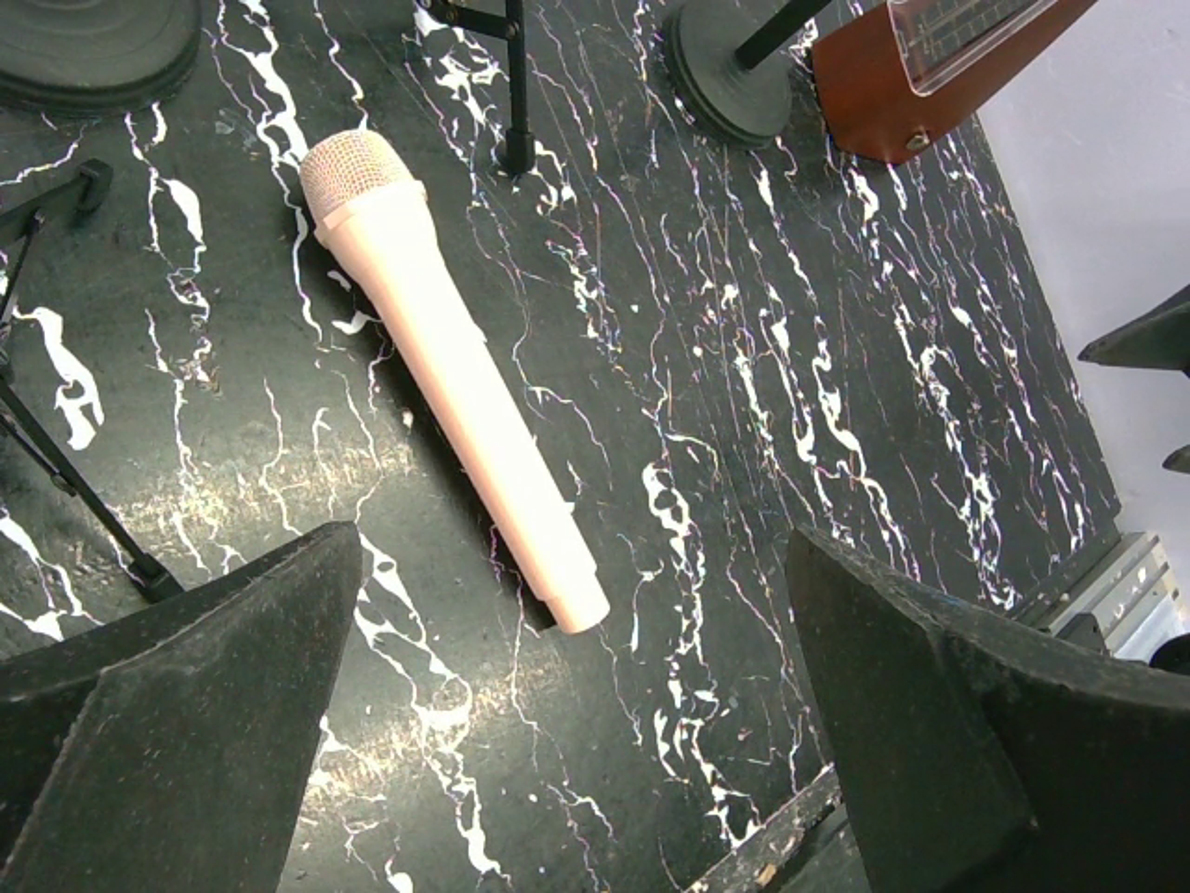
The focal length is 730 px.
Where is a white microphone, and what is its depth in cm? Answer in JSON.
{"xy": [365, 199], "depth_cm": 28.7}
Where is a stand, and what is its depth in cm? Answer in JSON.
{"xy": [84, 194], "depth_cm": 25.9}
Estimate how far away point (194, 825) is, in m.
0.086
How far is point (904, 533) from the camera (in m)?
0.512
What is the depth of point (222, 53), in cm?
31.3
